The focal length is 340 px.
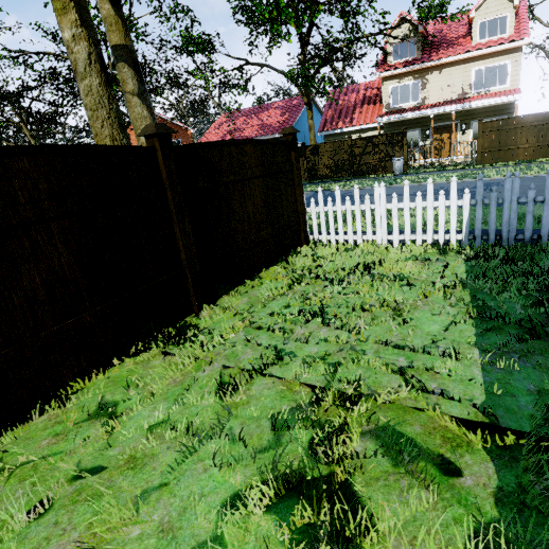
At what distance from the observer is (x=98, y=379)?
326 centimetres

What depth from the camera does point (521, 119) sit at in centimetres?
1651

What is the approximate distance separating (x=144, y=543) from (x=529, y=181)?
1514 cm

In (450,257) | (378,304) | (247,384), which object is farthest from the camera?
(450,257)

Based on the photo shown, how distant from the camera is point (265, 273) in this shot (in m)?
5.58

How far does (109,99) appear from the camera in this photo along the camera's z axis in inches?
204

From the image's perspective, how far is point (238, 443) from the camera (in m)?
2.26

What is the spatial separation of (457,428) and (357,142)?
847 inches

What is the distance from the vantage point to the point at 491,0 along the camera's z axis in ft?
60.1

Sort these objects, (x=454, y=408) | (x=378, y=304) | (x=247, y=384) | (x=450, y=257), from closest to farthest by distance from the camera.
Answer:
(x=454, y=408) → (x=247, y=384) → (x=378, y=304) → (x=450, y=257)

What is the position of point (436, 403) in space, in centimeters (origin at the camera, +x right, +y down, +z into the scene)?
(111, 88, 229)

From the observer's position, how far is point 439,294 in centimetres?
388

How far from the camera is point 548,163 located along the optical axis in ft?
50.5

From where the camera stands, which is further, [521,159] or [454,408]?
[521,159]

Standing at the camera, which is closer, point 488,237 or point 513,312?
point 513,312

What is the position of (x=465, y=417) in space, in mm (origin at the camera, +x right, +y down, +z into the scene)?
(1235, 917, 2137)

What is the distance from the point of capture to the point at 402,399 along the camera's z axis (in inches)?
93.7

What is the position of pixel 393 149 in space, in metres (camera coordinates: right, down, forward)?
(7.31, -7.58, 20.11)

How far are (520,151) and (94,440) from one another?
854 inches

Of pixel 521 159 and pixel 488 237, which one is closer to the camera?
pixel 488 237

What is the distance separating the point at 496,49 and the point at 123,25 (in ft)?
65.2

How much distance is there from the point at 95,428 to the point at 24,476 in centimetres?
45

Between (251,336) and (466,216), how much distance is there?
415 centimetres
